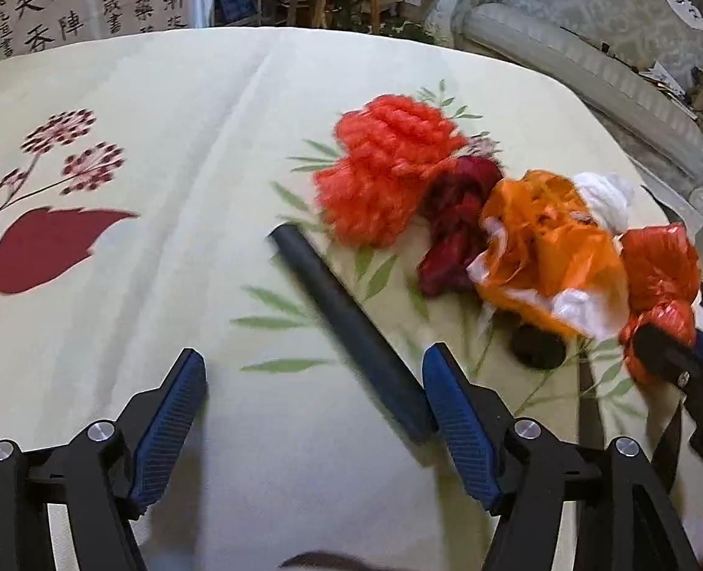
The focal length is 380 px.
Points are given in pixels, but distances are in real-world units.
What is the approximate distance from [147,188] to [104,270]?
0.170 feet

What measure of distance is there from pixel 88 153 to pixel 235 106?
0.10 meters

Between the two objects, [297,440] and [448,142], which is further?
[448,142]

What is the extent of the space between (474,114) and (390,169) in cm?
16.3

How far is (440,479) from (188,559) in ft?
0.27

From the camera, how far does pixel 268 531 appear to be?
0.309ft

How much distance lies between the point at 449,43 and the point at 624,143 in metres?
0.90

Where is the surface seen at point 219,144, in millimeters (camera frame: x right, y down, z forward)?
(-72, -77, 187)

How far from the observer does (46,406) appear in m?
0.10

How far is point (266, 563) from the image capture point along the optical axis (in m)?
0.09

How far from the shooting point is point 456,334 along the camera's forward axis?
0.469ft

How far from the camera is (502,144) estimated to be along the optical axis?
230 mm

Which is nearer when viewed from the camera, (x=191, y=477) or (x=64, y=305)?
(x=191, y=477)

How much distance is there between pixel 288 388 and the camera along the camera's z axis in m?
0.12

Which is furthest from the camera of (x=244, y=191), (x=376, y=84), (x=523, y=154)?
(x=376, y=84)

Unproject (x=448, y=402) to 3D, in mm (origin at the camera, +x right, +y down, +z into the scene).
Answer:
(27, 32, 98)

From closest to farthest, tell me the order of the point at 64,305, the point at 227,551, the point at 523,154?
the point at 227,551 < the point at 64,305 < the point at 523,154

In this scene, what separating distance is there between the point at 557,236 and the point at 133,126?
0.760 feet

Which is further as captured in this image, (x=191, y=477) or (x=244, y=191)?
(x=244, y=191)

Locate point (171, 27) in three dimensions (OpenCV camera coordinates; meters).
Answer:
(-0.507, -0.746, 0.813)

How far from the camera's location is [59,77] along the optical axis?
226mm

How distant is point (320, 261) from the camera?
144 mm

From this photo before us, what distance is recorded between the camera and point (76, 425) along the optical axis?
0.319 ft
